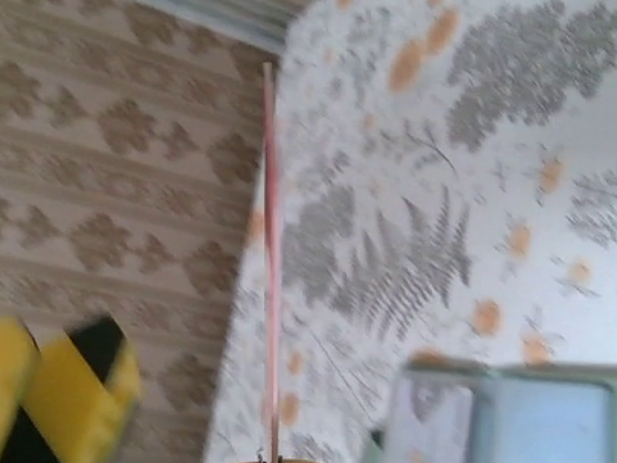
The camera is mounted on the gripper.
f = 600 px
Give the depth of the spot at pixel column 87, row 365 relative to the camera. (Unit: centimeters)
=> Close to 21.2cm.
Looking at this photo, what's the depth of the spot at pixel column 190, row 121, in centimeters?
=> I'd say 73.8cm.
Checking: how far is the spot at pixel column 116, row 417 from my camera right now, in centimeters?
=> The camera is 22.0cm from the spot at pixel column 116, row 417.
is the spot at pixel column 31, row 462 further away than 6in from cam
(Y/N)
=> Y
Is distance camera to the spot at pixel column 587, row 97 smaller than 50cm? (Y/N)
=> Y
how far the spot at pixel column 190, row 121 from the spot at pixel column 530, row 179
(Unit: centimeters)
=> roughly 50.8cm
